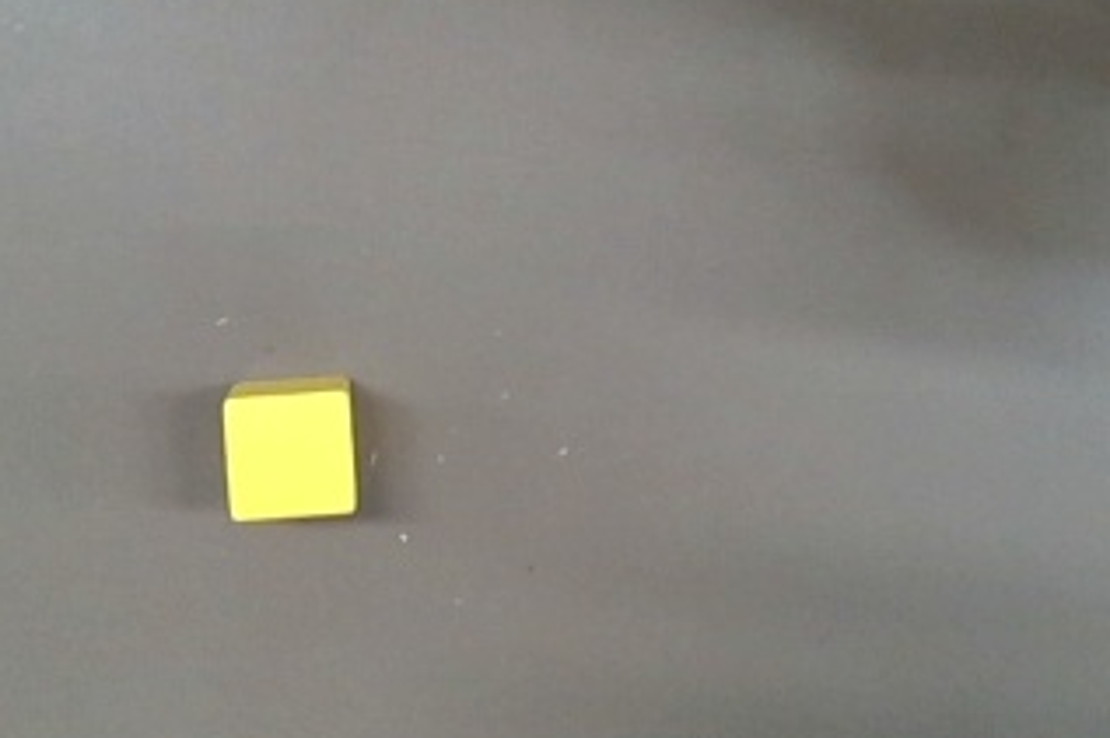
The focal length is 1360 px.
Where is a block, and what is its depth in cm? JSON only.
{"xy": [288, 449], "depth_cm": 53.2}
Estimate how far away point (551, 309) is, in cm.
57.6
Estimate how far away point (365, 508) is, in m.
0.58
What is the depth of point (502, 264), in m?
0.57
